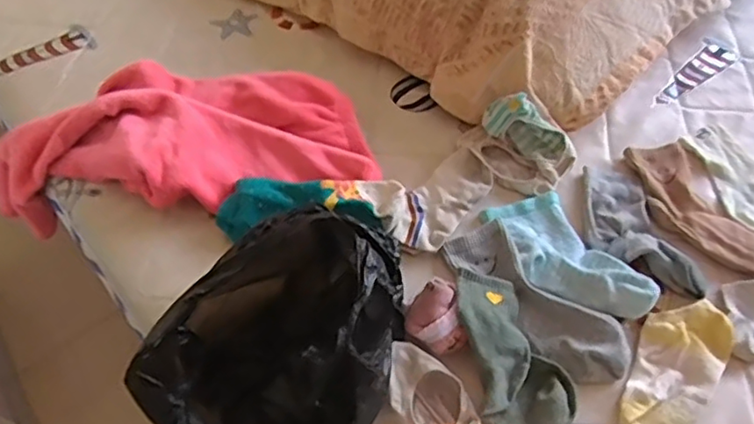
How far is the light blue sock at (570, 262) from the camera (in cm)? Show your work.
Endpoints: (506, 205), (633, 319)
True span ≈ 18.2 cm
Span in the image = √((633 − 506)² + (319 − 205)²) = 171 px
Focal length ≈ 610 px
Distance from the camera = focal length × true span / span in the image = 610 × 18.2 / 171 = 64.9 cm
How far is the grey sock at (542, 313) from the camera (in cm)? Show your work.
Endpoints: (453, 238), (625, 379)
True span ≈ 22.7 cm
Span in the image = √((625 − 453)² + (379 − 238)²) = 222 px
Distance from the camera = focal length × true span / span in the image = 610 × 22.7 / 222 = 62.4 cm
